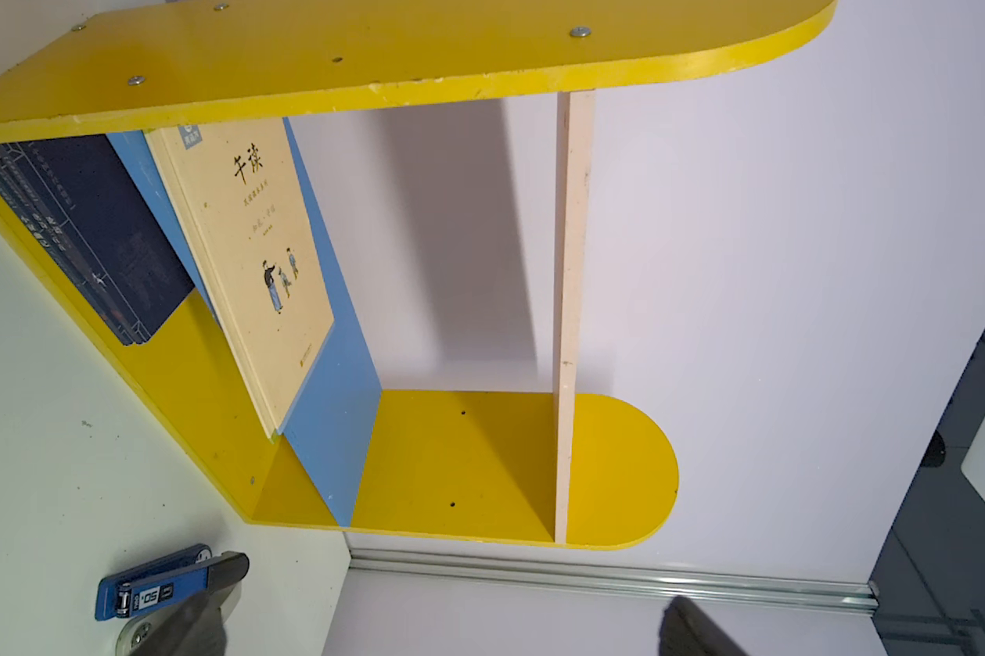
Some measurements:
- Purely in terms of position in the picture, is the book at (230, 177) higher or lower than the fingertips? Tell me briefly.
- The book at (230, 177) is higher in the picture.
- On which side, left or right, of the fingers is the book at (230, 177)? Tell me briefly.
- Going by the photo, left.
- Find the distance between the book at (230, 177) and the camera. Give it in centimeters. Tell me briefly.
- Its depth is about 40.6 cm.
